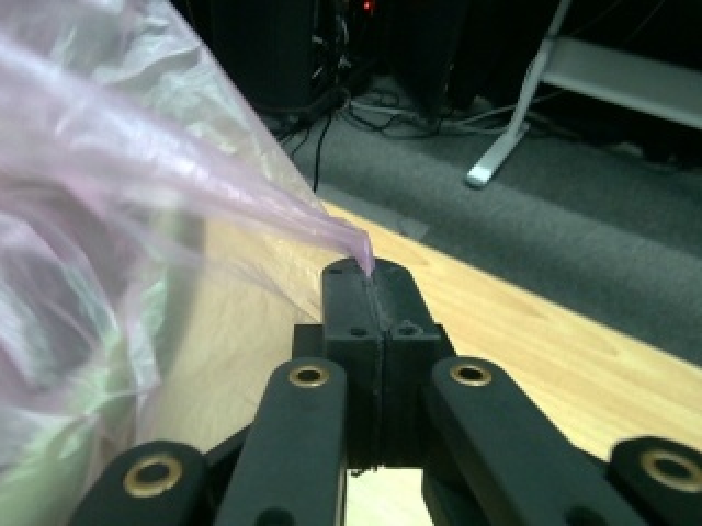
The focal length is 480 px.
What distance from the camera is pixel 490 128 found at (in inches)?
73.59

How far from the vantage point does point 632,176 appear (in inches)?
69.37

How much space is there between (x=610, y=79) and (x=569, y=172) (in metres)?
0.317

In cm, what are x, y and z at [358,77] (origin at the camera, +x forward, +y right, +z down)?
(188.2, 2.8, -73.1)

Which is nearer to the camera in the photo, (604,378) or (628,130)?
(604,378)

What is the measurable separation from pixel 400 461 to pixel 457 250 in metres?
1.331

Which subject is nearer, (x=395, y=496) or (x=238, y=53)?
(x=395, y=496)

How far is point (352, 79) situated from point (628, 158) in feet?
3.550

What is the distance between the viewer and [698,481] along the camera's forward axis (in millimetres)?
53

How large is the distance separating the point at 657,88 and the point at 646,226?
0.430 metres

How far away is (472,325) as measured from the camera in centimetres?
33.6

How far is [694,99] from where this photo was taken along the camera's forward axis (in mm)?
1514

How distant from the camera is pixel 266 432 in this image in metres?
0.058

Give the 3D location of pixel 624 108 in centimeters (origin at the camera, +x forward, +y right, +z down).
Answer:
(178.9, 99.3, -56.4)

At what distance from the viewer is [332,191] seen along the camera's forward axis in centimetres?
150.1

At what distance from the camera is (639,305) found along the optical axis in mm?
1310

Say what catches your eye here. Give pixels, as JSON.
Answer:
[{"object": "film", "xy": [25, 220]}]

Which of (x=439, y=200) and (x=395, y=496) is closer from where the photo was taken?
(x=395, y=496)
